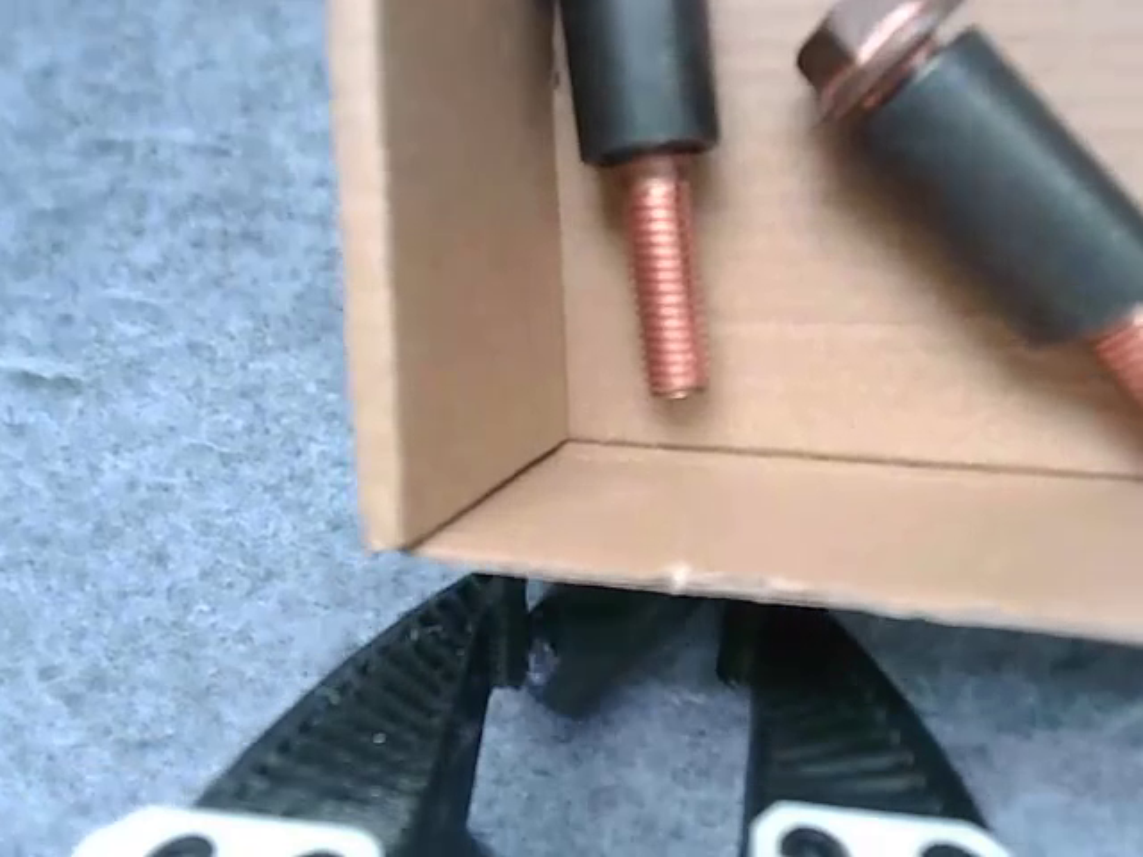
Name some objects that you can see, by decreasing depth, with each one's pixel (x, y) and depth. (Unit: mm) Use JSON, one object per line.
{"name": "brown cardboard box", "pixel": [867, 434], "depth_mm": 110}
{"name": "copper bolt with black sleeve", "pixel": [643, 93], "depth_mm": 93}
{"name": "copper bolt with black sleeve", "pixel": [1049, 231], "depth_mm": 86}

